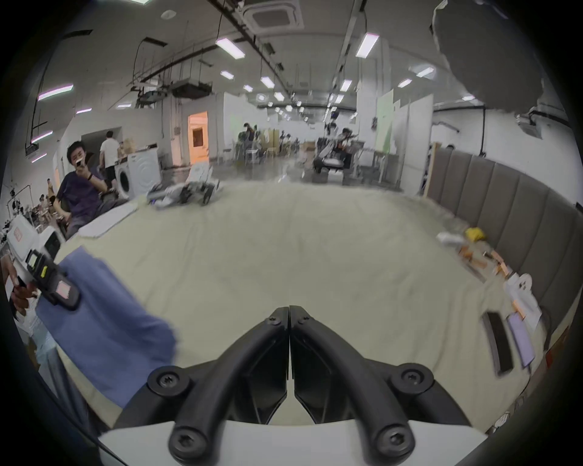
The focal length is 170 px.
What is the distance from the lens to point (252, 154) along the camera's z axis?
5.17 meters

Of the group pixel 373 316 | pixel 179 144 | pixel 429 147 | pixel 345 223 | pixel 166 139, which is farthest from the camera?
pixel 179 144

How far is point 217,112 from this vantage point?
523.3cm

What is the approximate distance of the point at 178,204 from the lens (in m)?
0.68

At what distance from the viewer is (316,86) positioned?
5227mm

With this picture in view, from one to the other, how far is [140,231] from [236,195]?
44.9 centimetres

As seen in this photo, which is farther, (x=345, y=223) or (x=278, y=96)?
(x=278, y=96)

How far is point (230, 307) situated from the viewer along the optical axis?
0.26 meters

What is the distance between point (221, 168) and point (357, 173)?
3.92 metres

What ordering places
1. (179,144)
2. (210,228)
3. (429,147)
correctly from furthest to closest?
(179,144)
(429,147)
(210,228)

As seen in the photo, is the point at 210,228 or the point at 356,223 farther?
the point at 356,223

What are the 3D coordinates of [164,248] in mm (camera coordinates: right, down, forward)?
(-345, 40, 383)

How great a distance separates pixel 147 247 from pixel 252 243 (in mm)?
314

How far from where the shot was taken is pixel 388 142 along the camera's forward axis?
2.91m

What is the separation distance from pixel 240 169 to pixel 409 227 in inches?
182.27

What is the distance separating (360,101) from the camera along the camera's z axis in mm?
4117

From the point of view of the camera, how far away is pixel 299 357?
0.08 m

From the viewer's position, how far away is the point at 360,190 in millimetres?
898

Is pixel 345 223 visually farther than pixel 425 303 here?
Yes

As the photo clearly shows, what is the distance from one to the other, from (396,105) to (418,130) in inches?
57.53

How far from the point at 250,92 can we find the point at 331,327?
7994 millimetres

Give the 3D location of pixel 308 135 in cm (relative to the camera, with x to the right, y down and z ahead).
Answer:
(63.7, -372.3, 585.3)

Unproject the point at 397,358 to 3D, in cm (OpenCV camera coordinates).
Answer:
(15.2, 18.1, 17.4)
